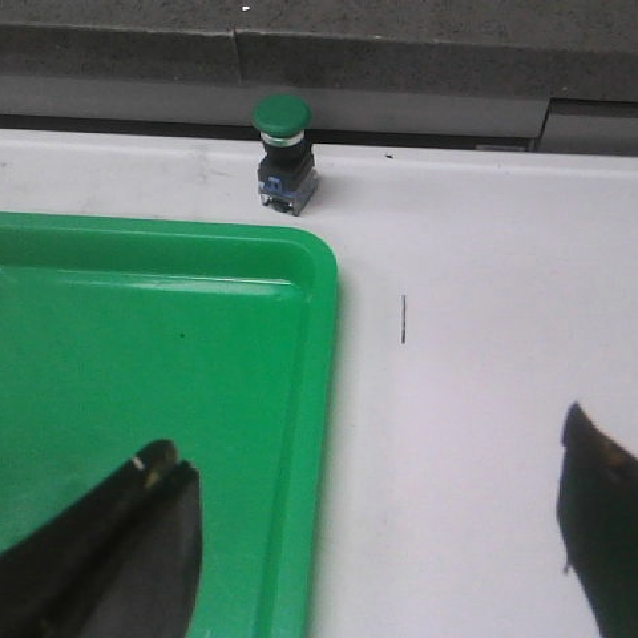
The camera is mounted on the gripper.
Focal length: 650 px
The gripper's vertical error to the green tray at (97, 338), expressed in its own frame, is 3.5 in down.
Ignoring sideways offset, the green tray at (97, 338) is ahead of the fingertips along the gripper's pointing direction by 10.5 in.
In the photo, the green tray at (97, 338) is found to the left of the gripper.
